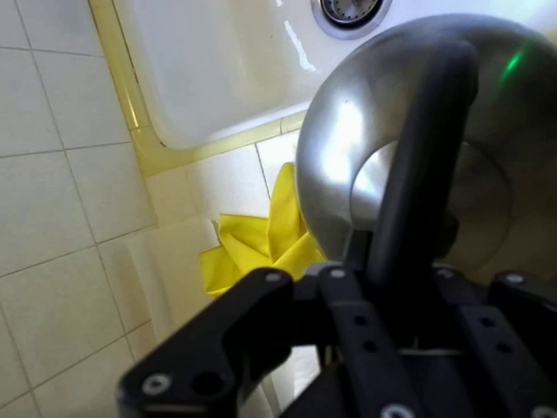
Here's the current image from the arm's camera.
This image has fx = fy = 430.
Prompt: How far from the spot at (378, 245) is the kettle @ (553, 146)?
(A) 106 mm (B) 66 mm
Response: (A) 106 mm

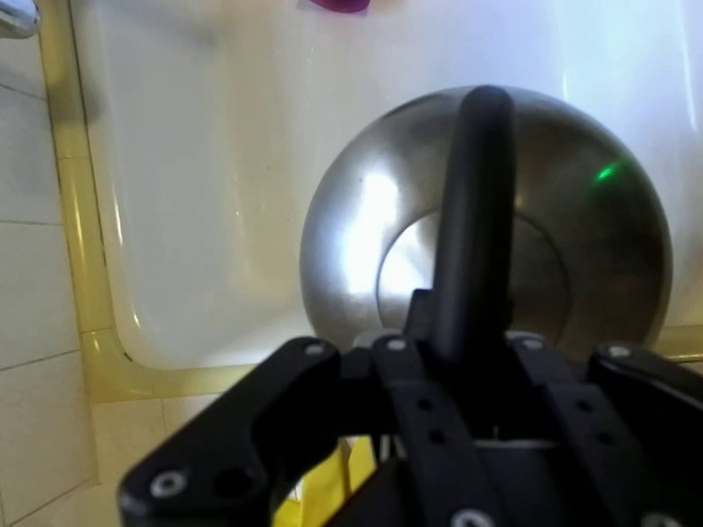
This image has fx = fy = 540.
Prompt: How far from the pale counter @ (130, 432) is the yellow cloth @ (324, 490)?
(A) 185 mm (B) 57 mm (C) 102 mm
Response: (A) 185 mm

